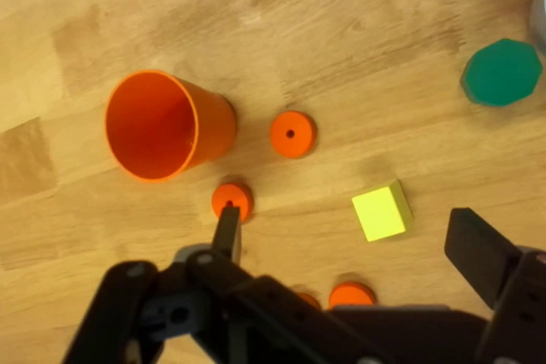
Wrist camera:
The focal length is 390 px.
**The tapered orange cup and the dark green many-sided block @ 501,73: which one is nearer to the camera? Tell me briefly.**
Should be the dark green many-sided block.

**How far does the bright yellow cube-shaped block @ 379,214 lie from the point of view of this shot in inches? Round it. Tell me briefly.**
I'd estimate 11in.

